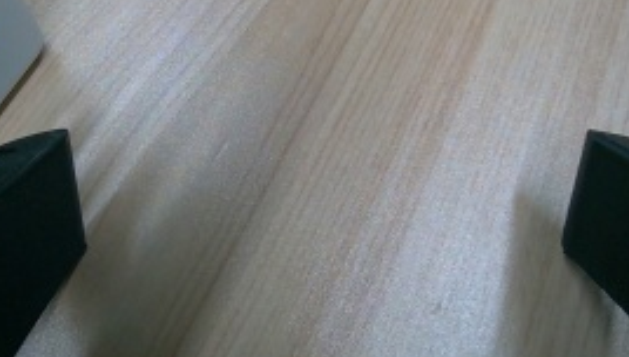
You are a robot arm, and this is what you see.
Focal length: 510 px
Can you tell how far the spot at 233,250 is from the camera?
9.7 centimeters
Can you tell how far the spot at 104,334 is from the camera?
9.0 centimeters
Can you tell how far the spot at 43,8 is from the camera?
11.4 centimeters
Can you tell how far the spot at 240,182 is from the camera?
10.2 centimeters
